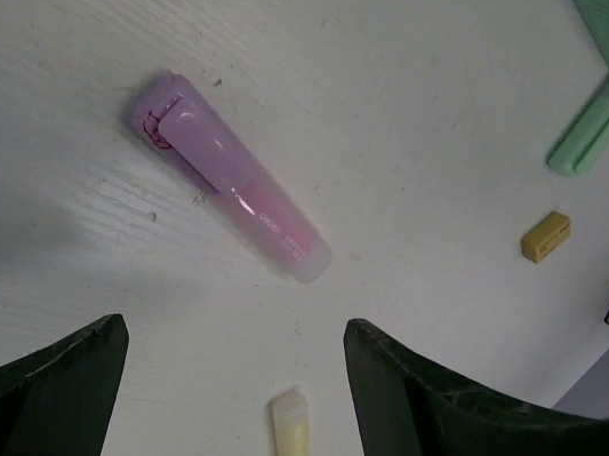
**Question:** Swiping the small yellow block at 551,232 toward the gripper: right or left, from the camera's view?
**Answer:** Left.

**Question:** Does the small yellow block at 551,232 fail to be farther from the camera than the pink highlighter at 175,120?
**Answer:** No.

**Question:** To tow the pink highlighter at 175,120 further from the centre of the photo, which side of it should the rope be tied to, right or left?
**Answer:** Left.

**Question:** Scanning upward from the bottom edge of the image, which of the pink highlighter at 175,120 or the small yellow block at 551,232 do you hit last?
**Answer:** The pink highlighter.

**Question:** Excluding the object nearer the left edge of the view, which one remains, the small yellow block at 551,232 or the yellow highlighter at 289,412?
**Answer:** The small yellow block.

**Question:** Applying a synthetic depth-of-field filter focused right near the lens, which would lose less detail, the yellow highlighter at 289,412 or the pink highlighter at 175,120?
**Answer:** The pink highlighter.

